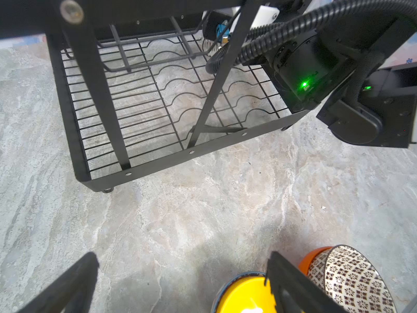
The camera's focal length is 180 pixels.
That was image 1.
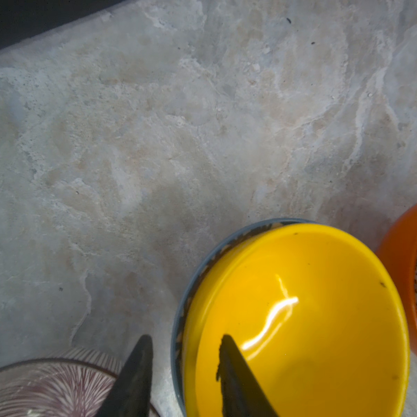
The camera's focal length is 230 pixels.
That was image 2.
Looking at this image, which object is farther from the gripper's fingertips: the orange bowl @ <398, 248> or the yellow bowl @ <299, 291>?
orange bowl

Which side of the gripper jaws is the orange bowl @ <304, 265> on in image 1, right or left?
right

